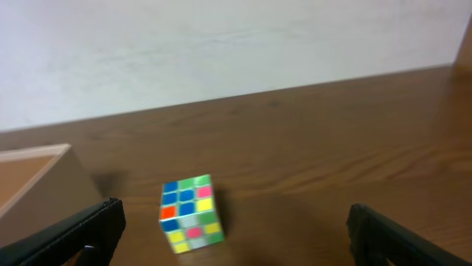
| the bright puzzle cube aperture needed (centimeters) | 5.6 |
| the bright puzzle cube range from camera (centimeters) | 24.7 |
